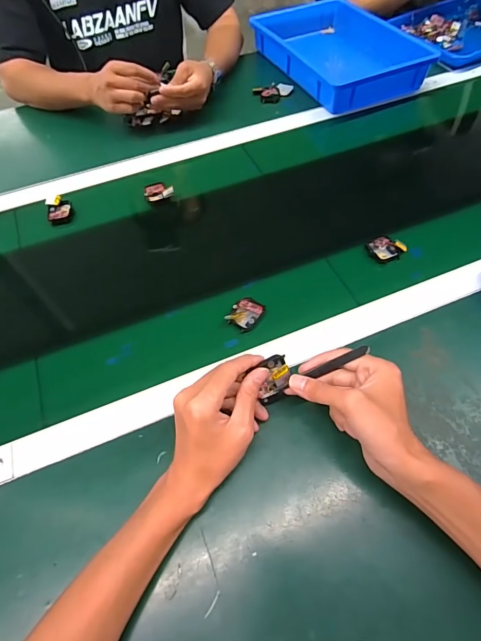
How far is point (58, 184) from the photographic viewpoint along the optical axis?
2.048 ft

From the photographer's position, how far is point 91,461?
1.296 feet

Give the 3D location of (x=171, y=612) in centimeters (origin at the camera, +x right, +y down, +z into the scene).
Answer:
(-6.0, 25.6, 32.9)

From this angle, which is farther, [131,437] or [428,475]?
[131,437]

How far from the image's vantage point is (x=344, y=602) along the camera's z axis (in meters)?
0.324

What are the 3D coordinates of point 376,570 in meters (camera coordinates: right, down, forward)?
(0.122, 0.223, 0.333)

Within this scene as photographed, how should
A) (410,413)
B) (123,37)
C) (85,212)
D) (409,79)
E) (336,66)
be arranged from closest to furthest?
(410,413)
(85,212)
(409,79)
(123,37)
(336,66)

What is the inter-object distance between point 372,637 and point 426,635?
0.045 m

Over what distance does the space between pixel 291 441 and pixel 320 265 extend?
0.844ft

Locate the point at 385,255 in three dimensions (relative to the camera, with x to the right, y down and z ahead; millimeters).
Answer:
(205, -92, 521)

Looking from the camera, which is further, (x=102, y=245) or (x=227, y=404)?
(x=102, y=245)

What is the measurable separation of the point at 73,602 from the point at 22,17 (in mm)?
966

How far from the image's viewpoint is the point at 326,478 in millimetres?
379

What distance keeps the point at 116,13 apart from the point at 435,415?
95.3 centimetres

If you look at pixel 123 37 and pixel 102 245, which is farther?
pixel 102 245

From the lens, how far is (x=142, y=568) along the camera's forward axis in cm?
30.7

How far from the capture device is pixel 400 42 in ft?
2.606

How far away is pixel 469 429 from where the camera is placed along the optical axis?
1.301 feet

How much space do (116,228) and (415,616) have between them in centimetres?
104.8

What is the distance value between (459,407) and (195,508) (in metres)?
0.302

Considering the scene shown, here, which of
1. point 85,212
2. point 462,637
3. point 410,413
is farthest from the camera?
point 85,212

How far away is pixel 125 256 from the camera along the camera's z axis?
1117 millimetres

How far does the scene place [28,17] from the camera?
2.381 ft
